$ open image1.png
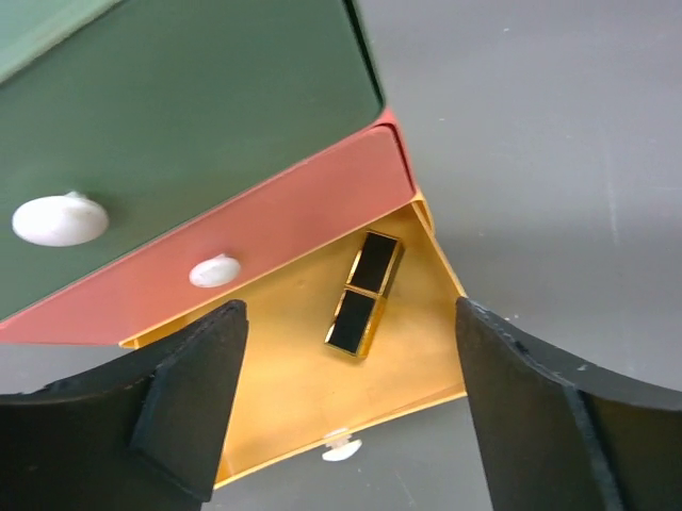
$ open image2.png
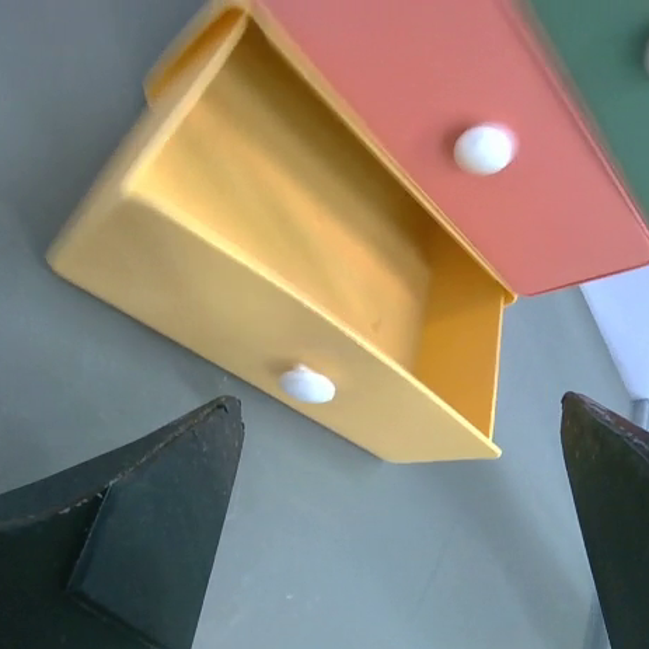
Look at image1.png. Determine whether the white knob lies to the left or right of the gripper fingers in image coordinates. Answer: left
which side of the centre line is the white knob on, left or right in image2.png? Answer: right
